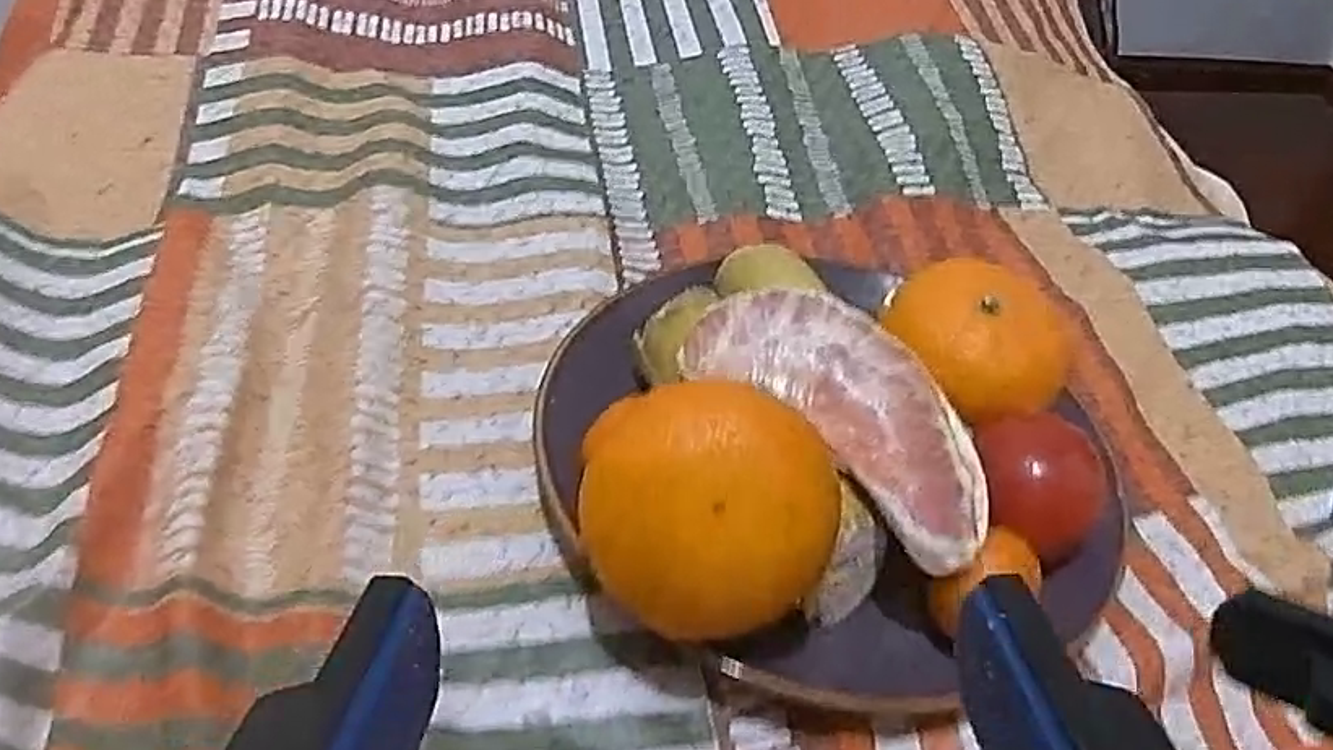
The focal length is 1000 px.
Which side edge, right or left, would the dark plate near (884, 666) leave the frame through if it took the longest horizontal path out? left
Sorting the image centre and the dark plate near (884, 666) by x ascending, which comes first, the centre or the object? the centre
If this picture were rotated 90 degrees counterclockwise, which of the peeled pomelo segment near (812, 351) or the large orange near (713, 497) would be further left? the peeled pomelo segment
